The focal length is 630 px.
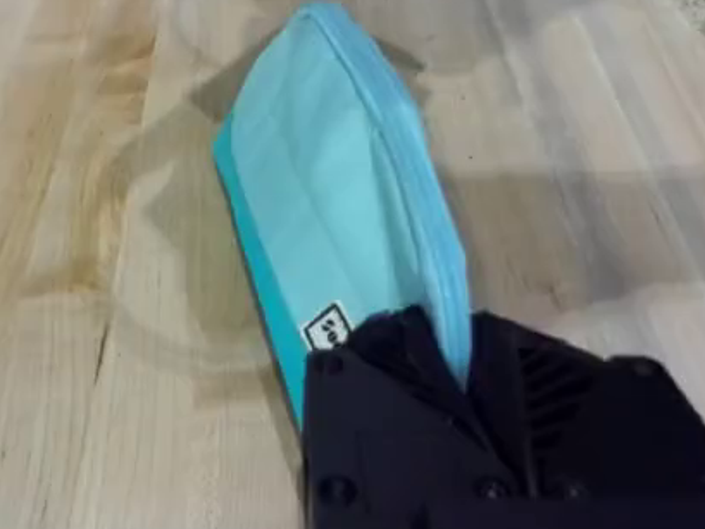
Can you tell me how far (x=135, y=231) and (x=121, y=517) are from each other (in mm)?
144

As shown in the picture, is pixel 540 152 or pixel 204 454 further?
pixel 540 152

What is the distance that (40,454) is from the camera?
24.9cm

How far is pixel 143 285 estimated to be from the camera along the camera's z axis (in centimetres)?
29.9

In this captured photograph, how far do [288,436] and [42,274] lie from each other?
0.494 feet

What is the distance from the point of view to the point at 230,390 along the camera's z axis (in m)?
0.269

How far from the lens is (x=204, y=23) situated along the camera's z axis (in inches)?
16.77

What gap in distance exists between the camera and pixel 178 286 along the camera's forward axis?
0.982 ft

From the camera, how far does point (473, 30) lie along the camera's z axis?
42.7 centimetres

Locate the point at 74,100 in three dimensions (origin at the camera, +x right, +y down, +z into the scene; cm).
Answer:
(-17.2, -10.2, 37.7)

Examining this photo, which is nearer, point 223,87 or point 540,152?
point 540,152

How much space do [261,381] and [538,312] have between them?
0.431 feet

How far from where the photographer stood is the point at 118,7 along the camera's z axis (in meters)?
0.436

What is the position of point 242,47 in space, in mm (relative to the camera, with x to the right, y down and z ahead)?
(-73, -143, 411)

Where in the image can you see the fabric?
(335, 204)

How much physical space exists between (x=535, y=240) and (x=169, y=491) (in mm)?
209

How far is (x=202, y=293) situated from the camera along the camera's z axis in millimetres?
298
